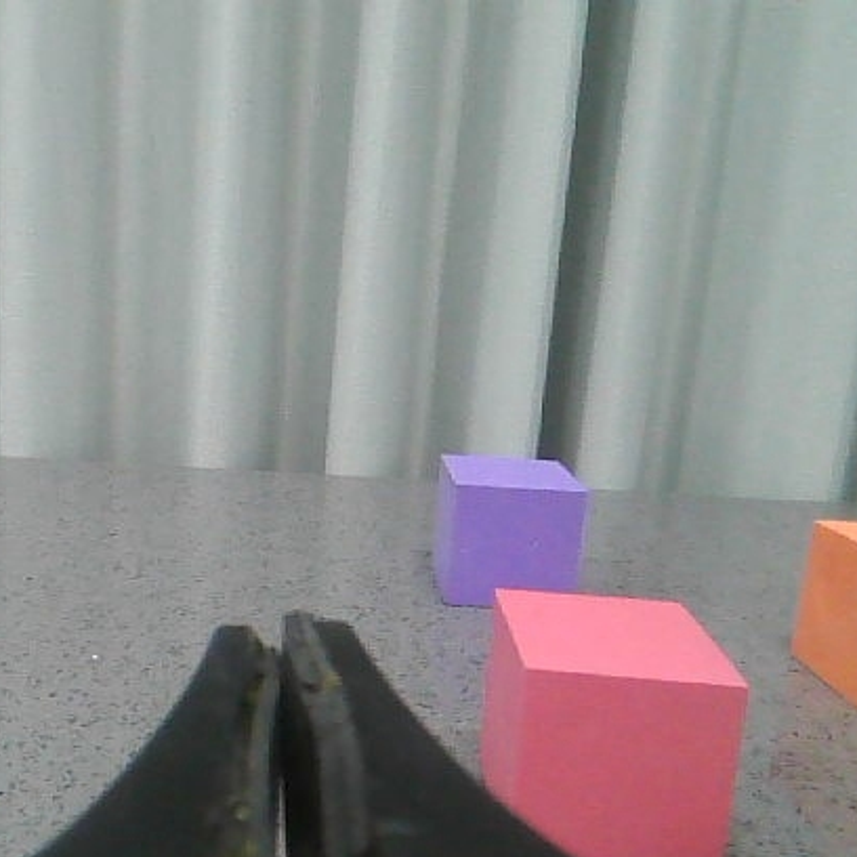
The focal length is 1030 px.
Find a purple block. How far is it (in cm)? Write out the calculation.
Pixel: (511, 515)
Edges: (438, 528), (582, 535)
Span in the image = √((582 − 438)² + (535 − 528)²) = 144 px
Actual span ≈ 6.7 cm
Distance = focal length × actual span / span in the image = 1030 × 6.7 / 144 = 47.9 cm
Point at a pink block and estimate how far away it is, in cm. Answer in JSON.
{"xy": [614, 698], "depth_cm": 28.4}
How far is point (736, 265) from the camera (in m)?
0.704
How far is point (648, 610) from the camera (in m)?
0.330
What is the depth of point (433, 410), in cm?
73.9
